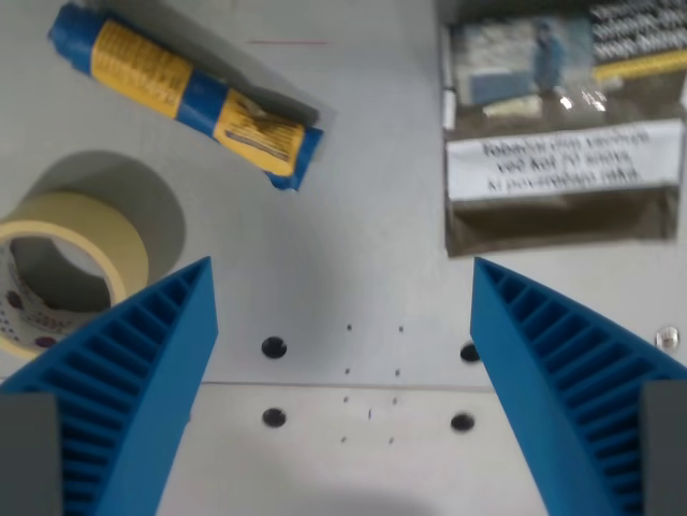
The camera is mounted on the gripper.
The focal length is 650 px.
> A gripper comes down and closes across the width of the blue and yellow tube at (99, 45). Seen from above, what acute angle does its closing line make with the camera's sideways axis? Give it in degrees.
60 degrees.
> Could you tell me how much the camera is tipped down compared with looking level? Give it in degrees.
65 degrees.
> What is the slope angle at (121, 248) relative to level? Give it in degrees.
89 degrees.
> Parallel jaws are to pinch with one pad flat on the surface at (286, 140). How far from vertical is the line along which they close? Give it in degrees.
34 degrees.
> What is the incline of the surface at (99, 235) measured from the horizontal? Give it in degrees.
89 degrees.
